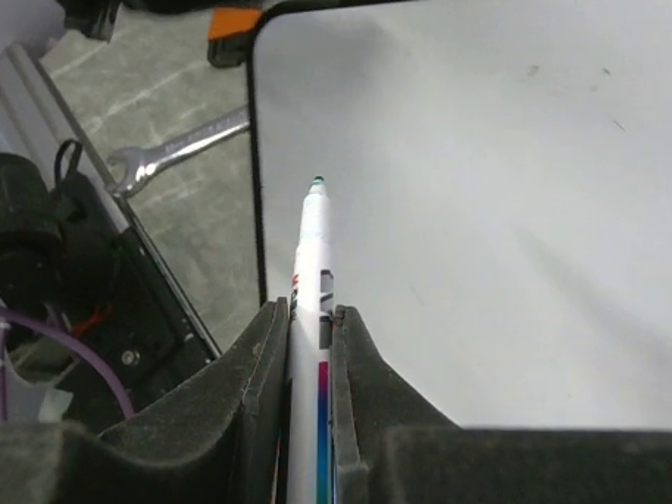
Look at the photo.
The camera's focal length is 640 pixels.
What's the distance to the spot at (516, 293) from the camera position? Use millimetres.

272mm

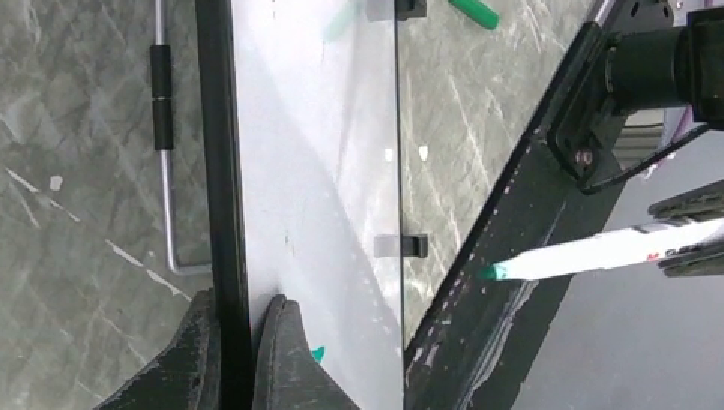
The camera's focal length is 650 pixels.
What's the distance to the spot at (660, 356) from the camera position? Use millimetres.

678mm

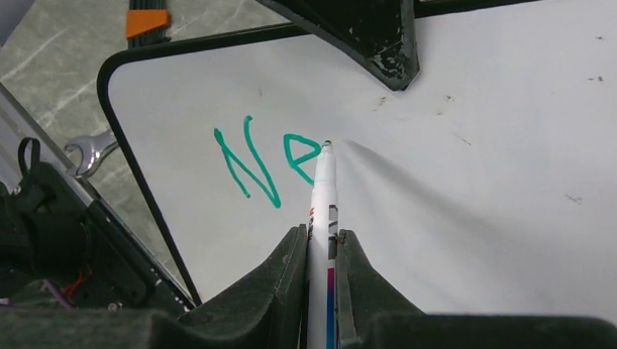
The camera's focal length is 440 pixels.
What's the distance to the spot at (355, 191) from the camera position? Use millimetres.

211mm

